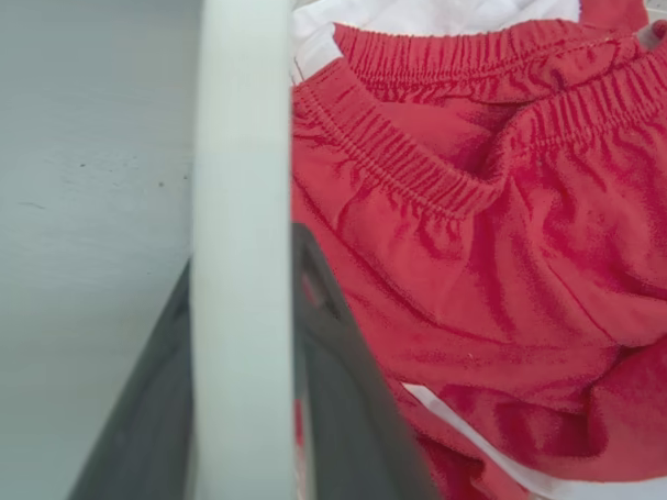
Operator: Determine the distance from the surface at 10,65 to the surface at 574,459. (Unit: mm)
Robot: About 257 mm.
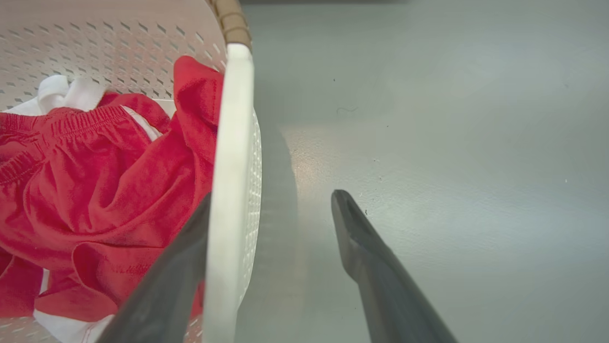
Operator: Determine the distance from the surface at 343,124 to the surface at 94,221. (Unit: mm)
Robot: About 197 mm.
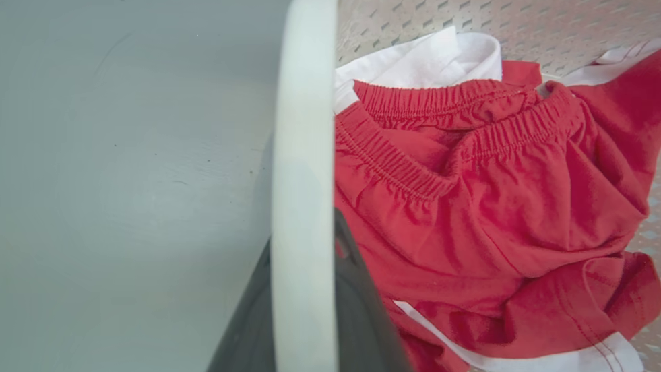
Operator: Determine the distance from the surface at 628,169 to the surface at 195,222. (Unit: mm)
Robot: About 264 mm.
